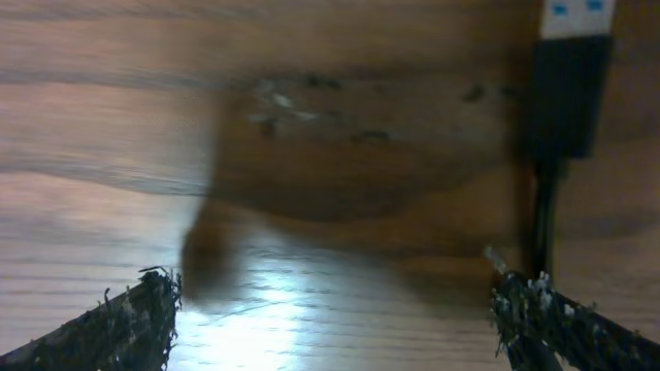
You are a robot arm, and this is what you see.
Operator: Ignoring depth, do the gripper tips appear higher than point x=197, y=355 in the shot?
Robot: yes
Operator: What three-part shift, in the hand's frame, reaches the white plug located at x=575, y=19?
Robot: 6 cm to the right / 7 cm up / 2 cm forward
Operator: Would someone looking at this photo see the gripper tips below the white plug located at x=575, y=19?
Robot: yes
